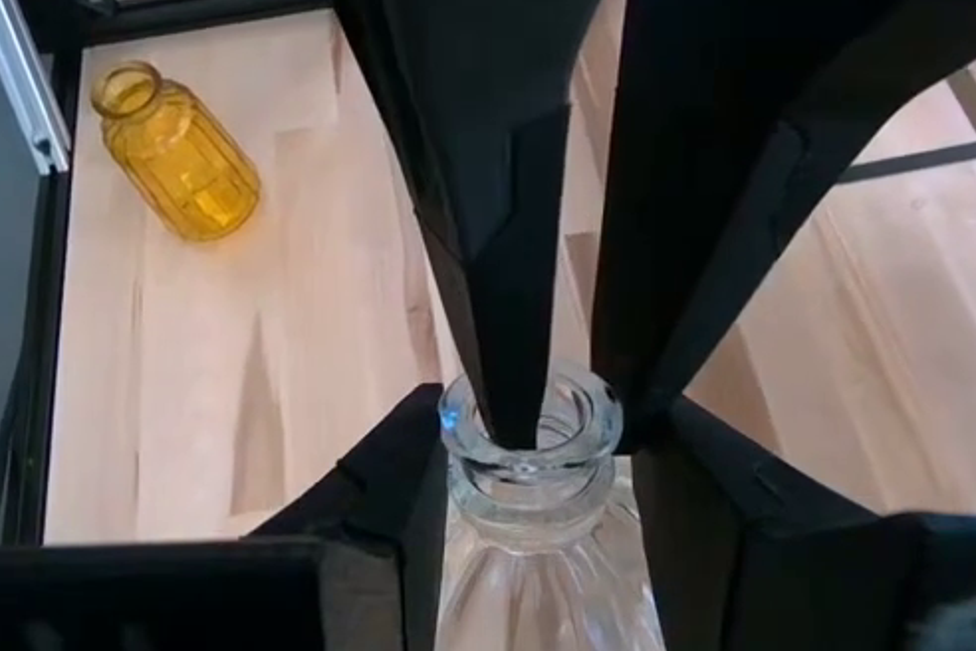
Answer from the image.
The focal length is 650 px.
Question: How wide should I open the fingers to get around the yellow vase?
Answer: 2.3 inches

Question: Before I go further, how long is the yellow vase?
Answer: 4.3 inches

